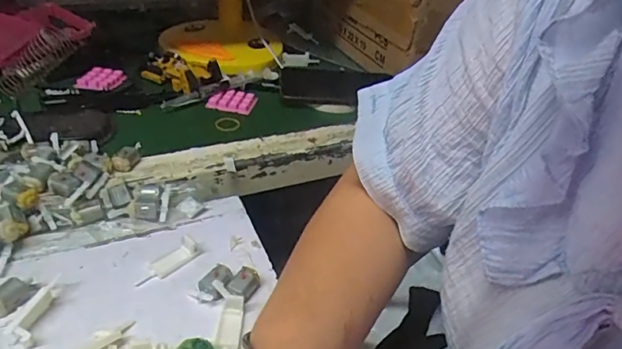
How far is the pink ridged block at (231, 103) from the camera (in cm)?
65.8
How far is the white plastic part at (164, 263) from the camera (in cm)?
42.1
